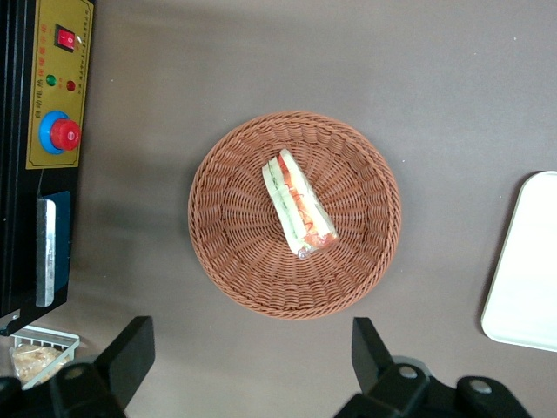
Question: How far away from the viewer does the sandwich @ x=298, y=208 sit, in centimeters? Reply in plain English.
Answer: Looking through the camera, the sandwich @ x=298, y=208 is about 41.6 cm away.

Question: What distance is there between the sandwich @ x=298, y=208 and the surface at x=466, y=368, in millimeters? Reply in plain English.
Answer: Taking depth into account, the sandwich @ x=298, y=208 and the surface at x=466, y=368 are 404 mm apart.

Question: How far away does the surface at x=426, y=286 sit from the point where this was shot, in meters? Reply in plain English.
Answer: The depth of the surface at x=426, y=286 is 0.525 m.

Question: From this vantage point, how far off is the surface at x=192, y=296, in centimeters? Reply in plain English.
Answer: Seen from the camera, the surface at x=192, y=296 lies at a depth of 57.1 cm.

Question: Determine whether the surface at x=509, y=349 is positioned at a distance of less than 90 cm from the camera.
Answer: Yes

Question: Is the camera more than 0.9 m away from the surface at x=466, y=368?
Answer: No

